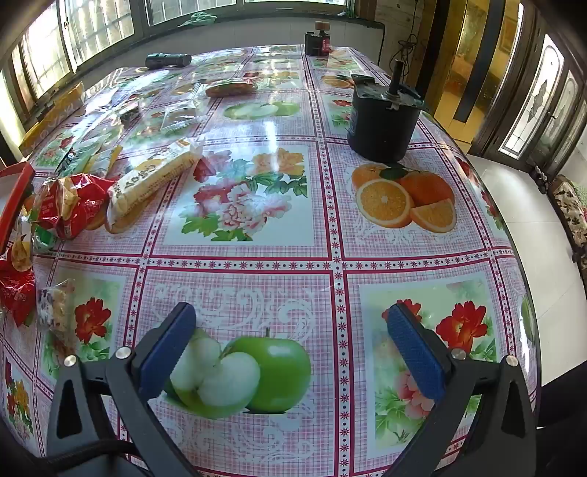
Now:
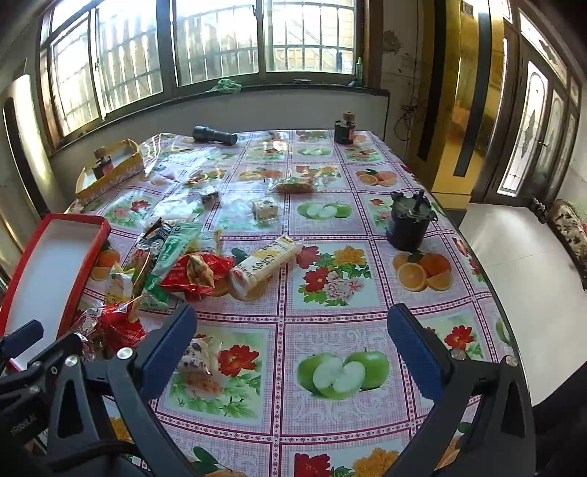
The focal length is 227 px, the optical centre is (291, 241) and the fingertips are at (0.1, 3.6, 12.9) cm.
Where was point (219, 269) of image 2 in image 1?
[97, 192]
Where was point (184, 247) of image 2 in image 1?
[72, 173]
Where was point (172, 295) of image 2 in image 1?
[55, 234]
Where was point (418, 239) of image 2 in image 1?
[398, 146]
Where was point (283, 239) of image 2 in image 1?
[178, 142]
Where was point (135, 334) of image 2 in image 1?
[16, 284]
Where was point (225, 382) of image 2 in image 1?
[79, 350]
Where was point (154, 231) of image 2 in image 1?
[62, 163]
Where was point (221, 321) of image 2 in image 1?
[85, 264]
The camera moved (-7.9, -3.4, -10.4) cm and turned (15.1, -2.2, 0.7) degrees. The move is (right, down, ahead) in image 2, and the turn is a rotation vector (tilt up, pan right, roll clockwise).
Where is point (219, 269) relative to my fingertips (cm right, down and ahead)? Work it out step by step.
Match in image 1: (97, 192)
Lens distortion: too large to triangulate
Depth ≈ 25.0 cm
Right of the camera ≈ -8.2 cm
Down from the camera ≈ 3.1 cm
Offset = (right, down, depth) - fingertips = (-8.2, 3.1, 25.0) - (0.1, 3.6, 12.9) = (-8.3, -0.5, 12.1) cm
Between the fingers? no
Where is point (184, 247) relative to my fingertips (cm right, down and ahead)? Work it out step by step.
Match in image 1: (72, 173)
Lens distortion: too large to triangulate
Depth ≈ 25.8 cm
Right of the camera ≈ -13.1 cm
Down from the camera ≈ 0.6 cm
Offset = (right, down, depth) - fingertips = (-13.1, 0.6, 25.8) - (0.1, 3.6, 12.9) = (-13.2, -3.0, 12.9) cm
Between the fingers? no
